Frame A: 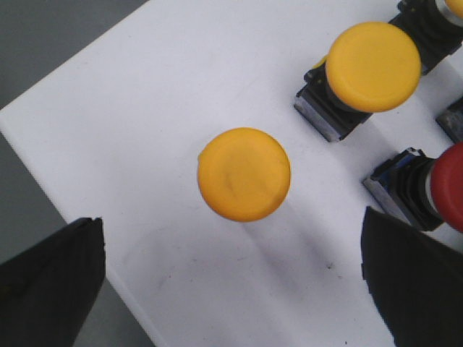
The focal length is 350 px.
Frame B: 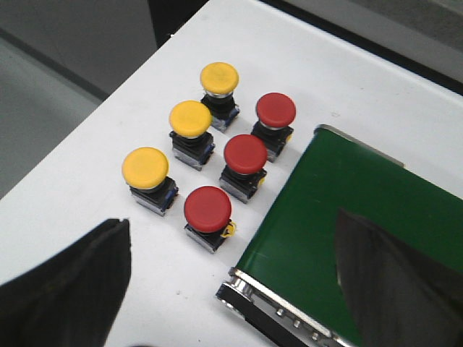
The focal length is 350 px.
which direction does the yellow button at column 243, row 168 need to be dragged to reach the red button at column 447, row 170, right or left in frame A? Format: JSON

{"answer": "right"}

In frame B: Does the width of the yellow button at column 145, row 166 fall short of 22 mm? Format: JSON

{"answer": false}

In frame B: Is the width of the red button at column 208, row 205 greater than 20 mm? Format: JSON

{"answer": true}

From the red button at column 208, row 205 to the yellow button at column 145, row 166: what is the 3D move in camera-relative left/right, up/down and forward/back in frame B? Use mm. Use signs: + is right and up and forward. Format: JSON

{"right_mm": -52, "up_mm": 31, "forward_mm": 13}

